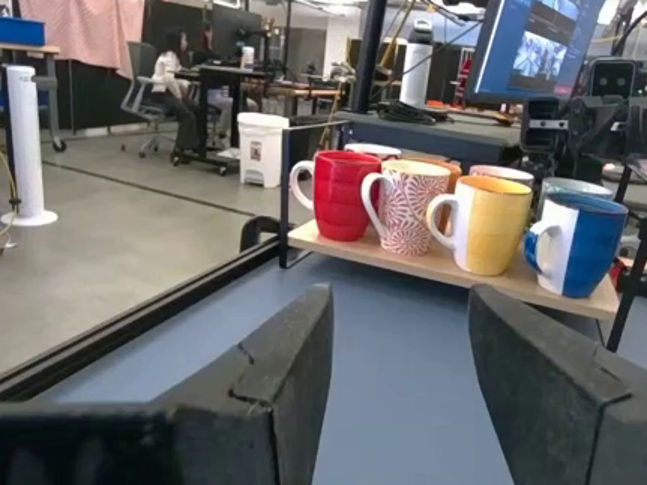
(1) Would pulling the blue mug at [572, 239] to the right bring it closer to the centre of the photo?
Solution: no
(2) If a robot correctly reported which side of the blue mug at [572, 239] the red-patterned mug at [416, 179] is on, what did it report, right or left?
Solution: left
(3) To bring the red-patterned mug at [416, 179] toward the white handle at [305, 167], should the gripper drag it leftward in the image?
Solution: yes
